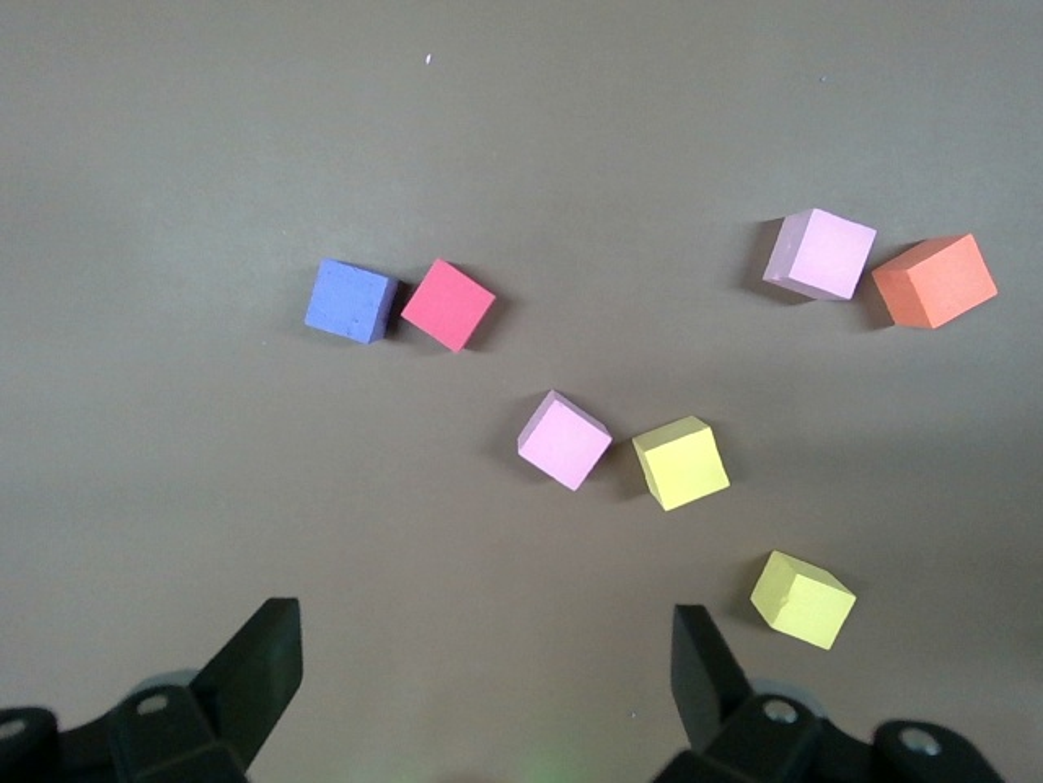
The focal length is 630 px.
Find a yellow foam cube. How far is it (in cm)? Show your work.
Pixel: (799, 596)
Edge pixels: (786, 633), (817, 566)
Apparent span = sqrt((817 - 786)^2 + (633 - 566)^2) = 74 px
Physical span ≈ 7.3 cm
Distance from the camera = focal length * physical span / apparent span = 630 * 7.3 / 74 = 62.1 cm
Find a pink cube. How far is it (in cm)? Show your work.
Pixel: (820, 253)
Edge pixels: (778, 239), (862, 270)
Apparent span = sqrt((862 - 778)^2 + (270 - 239)^2) = 90 px
Physical span ≈ 7.7 cm
Distance from the camera = focal length * physical span / apparent span = 630 * 7.7 / 90 = 53.9 cm
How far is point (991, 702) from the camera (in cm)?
67.4
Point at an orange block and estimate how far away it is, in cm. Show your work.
Pixel: (939, 278)
Edge pixels: (916, 245), (953, 318)
Apparent span = sqrt((953 - 916)^2 + (318 - 245)^2) = 82 px
Physical span ≈ 7.6 cm
Distance from the camera = focal length * physical span / apparent span = 630 * 7.6 / 82 = 58.4 cm
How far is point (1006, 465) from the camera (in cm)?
63.3
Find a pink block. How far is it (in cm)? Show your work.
Pixel: (563, 439)
Edge pixels: (531, 419), (595, 462)
Apparent span = sqrt((595 - 531)^2 + (462 - 419)^2) = 77 px
Physical span ≈ 6.9 cm
Distance from the camera = focal length * physical span / apparent span = 630 * 6.9 / 77 = 56.5 cm
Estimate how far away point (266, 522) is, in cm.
63.8
